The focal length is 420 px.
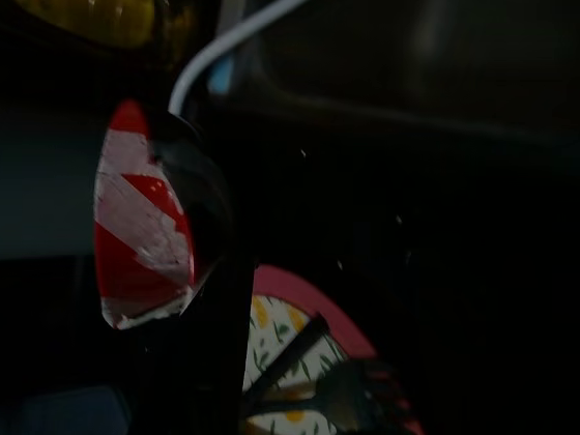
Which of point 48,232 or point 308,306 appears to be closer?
point 308,306

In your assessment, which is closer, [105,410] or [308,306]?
[308,306]

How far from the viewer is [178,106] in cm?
35.6

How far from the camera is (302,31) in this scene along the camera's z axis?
0.34 meters

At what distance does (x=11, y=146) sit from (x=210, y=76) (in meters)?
0.15

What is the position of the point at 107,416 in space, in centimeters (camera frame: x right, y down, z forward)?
(-17.0, 18.6, 39.7)

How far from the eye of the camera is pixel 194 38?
0.36 metres

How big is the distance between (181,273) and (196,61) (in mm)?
171

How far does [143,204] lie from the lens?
0.30 metres

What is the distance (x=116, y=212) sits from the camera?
0.30 meters

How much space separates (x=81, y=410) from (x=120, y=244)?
212 millimetres

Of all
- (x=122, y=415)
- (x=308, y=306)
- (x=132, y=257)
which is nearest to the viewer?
(x=308, y=306)

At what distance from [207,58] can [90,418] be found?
0.34 metres

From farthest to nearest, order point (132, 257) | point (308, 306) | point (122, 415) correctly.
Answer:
point (122, 415) → point (132, 257) → point (308, 306)

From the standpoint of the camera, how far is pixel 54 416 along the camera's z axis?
1.304 feet

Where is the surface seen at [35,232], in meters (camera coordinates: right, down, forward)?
(-0.179, 0.010, 0.296)

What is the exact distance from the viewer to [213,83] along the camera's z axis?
345 mm

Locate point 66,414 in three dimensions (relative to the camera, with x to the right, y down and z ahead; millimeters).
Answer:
(-210, 186, 401)

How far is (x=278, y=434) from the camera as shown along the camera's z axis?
0.686ft

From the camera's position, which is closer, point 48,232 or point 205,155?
point 205,155

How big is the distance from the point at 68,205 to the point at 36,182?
0.086 ft

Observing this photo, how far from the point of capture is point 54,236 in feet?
1.00

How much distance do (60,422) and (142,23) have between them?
369 mm
